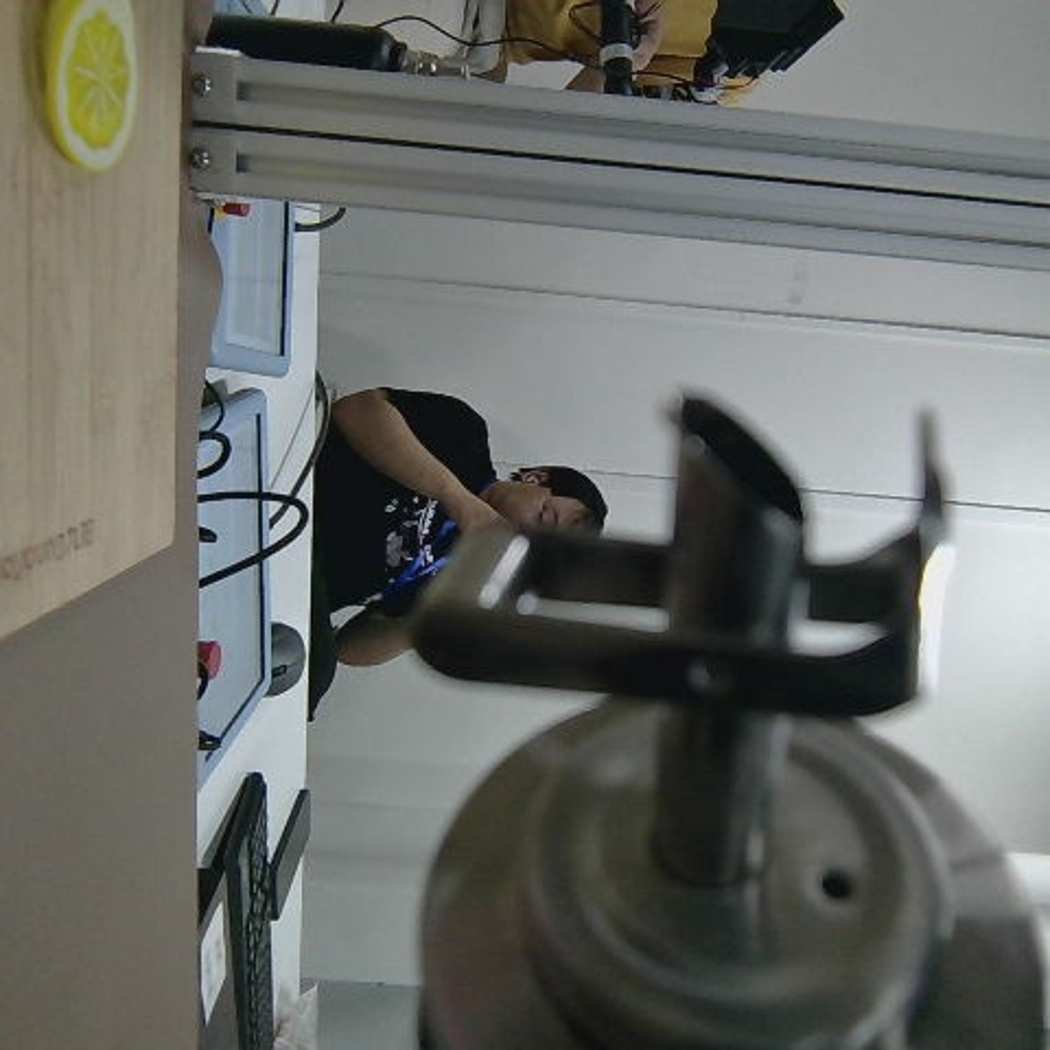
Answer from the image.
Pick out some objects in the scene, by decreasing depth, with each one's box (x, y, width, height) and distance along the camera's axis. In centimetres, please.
- black computer mouse: [267, 621, 39, 75]; 110.3 cm
- black keyboard: [219, 772, 54, 278]; 98.3 cm
- blue tray: [197, 389, 74, 394]; 88.2 cm
- blue tray: [210, 199, 83, 177]; 85.7 cm
- yellow lemon slice: [44, 0, 94, 171]; 33.5 cm

